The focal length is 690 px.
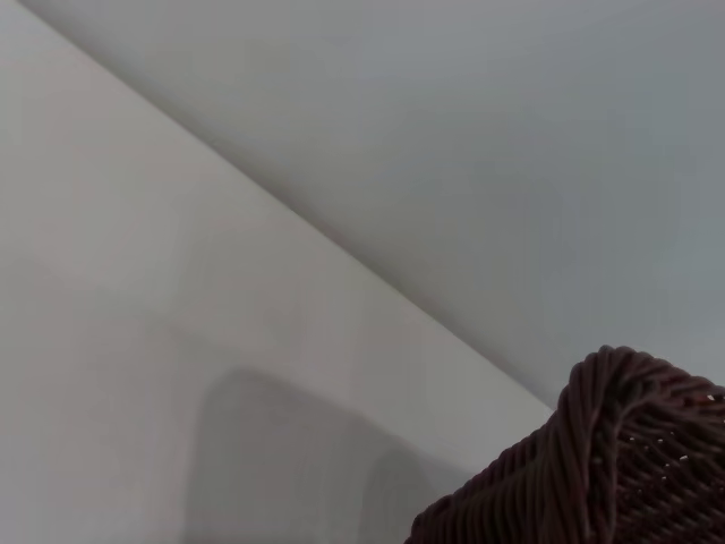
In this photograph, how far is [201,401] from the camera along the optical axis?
29.7cm

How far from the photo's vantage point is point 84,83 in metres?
0.329

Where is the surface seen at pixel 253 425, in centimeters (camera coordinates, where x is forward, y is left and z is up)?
(31.3, 4.6, -6.8)

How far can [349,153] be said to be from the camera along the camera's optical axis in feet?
1.278

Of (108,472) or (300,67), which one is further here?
(300,67)

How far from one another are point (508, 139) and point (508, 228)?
2.77 inches

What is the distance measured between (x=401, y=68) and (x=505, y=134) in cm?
6.8

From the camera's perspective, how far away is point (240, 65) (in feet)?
1.133

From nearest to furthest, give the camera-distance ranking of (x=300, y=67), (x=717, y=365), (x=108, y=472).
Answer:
(x=108, y=472)
(x=300, y=67)
(x=717, y=365)

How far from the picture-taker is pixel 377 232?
438mm

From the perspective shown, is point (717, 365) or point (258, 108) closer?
point (258, 108)

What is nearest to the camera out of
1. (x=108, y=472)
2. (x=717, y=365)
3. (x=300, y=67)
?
(x=108, y=472)

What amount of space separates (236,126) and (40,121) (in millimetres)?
108

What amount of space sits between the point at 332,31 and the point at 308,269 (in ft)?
0.442

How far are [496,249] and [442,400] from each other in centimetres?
10.3

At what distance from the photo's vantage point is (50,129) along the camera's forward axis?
30.1cm

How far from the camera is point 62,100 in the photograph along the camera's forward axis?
1.028 feet

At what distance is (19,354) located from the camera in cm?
24.7

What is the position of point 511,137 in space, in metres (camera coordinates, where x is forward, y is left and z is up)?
(0.371, -0.084, 0.074)

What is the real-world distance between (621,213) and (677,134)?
0.207 feet

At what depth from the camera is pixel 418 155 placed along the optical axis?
1.270ft

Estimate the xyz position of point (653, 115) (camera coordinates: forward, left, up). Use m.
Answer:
(0.342, -0.146, 0.079)
